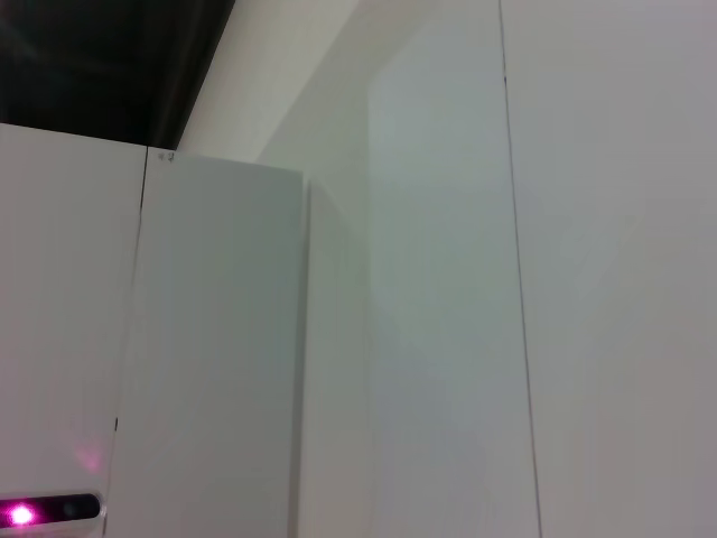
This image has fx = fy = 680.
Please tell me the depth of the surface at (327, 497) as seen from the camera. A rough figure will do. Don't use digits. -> One hundred thirty-one centimetres.
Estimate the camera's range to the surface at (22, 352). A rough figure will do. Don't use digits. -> One hundred thirty-nine centimetres.
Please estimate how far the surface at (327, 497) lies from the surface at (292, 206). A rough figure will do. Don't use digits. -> Seventy centimetres.
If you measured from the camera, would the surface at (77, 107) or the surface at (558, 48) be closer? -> The surface at (558, 48).
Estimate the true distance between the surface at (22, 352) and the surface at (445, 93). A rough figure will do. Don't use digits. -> One hundred centimetres.
